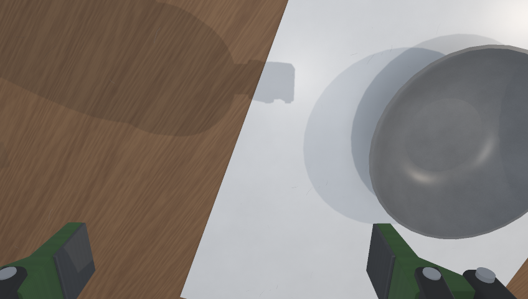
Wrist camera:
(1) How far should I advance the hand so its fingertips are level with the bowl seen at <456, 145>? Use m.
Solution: 0.23 m
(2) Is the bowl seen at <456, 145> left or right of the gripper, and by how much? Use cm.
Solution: 22 cm to the right
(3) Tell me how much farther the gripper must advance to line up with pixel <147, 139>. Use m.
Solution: 0.23 m
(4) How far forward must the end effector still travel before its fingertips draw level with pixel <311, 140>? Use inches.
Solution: 9 in
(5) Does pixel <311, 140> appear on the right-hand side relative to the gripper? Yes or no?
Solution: yes
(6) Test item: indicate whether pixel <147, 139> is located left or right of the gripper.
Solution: left
